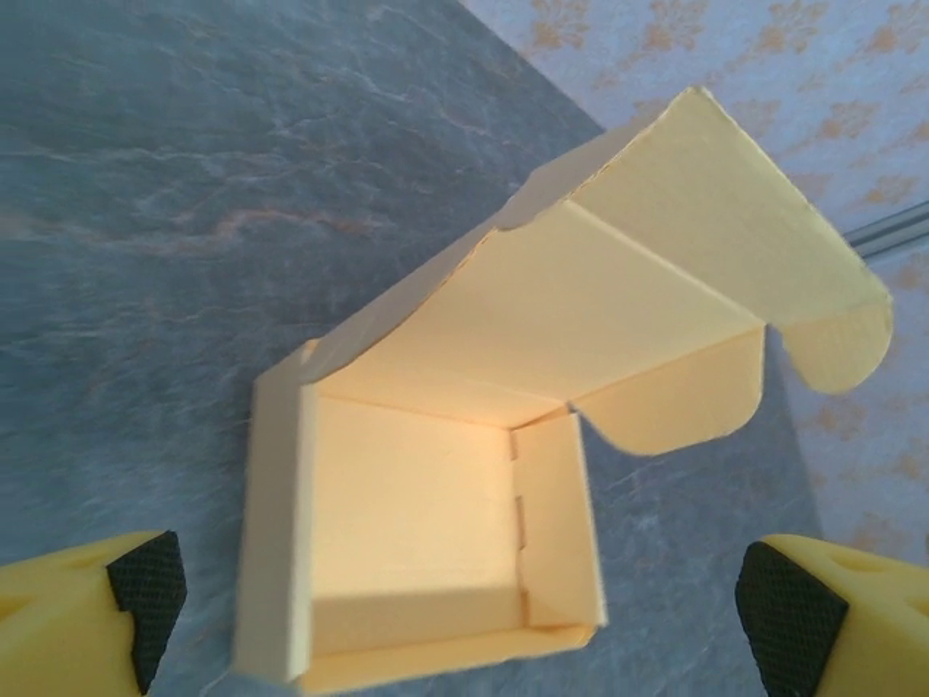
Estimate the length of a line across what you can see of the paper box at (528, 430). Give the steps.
True size: about 21.4 cm
Endpoints: (236, 650), (819, 213)
Apparent size = sqrt((819 - 236)^2 + (650 - 213)^2) = 729 px
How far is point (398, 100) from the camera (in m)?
0.34
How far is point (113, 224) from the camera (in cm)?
20.4
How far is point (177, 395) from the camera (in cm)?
20.0
